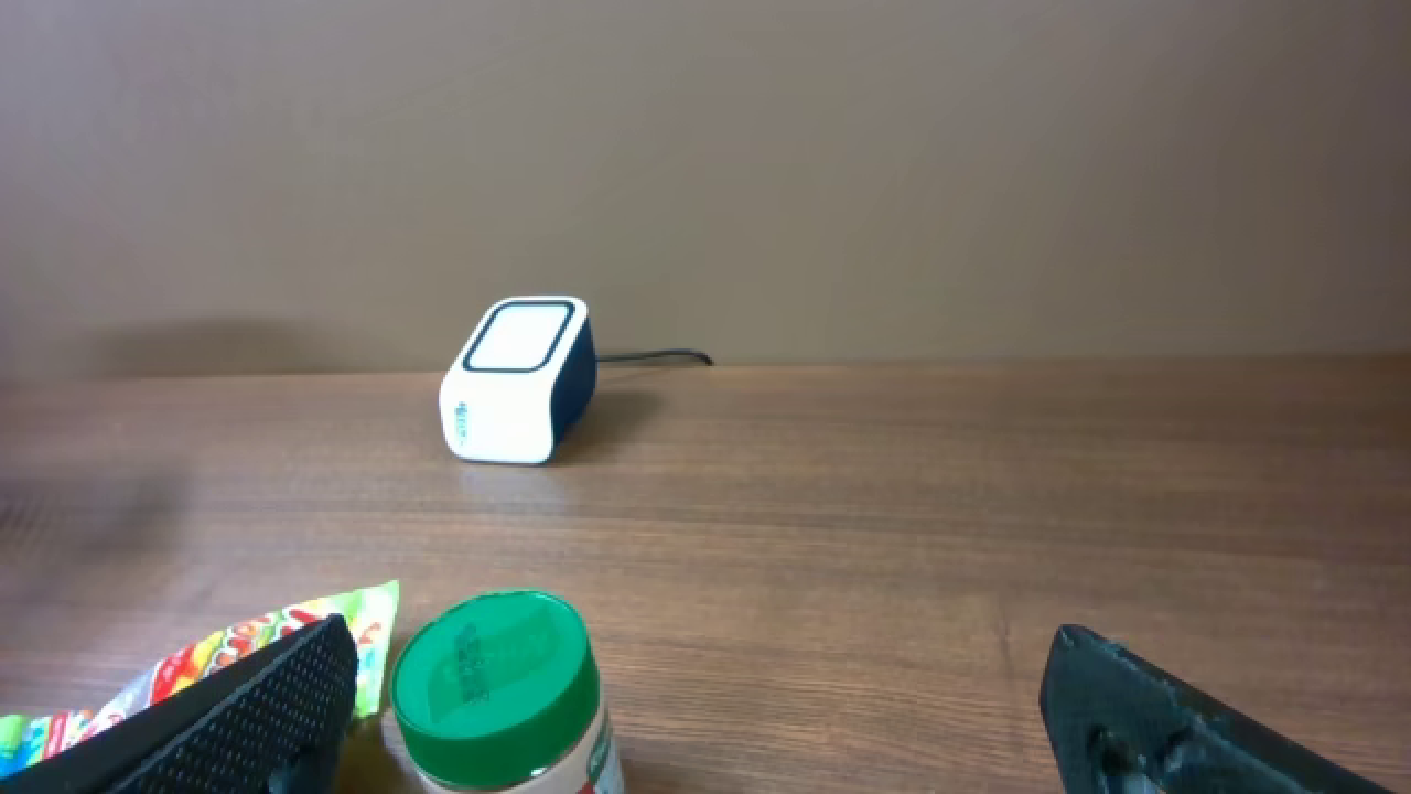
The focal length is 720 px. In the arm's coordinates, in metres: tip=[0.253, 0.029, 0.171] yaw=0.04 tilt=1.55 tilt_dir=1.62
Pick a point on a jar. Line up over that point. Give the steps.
Jar: pixel (497, 687)
Spot straight below the gripper: below the picture
Offset right in the picture ~ -0.073 m
Offset up in the picture ~ 0.089 m
Picture right, in the arm's axes = (cos(yaw), sin(yaw)) = (cos(0.04), sin(0.04)) = (0.999, 0.040)
Picture up, in the arm's axes = (-sin(yaw), cos(yaw)) = (-0.040, 0.999)
Move = offset right * picture right + offset up * picture up = -0.073 * (0.999, 0.040) + 0.089 * (-0.040, 0.999) = (-0.076, 0.086) m
New position = tip + move = (0.253, 0.029) + (-0.076, 0.086) = (0.177, 0.115) m
Length of the move = sqrt((-0.076)**2 + 0.086**2) = 0.115 m
Lined up to begin with (within 0.02 m)? 0.115 >= 0.02, so no
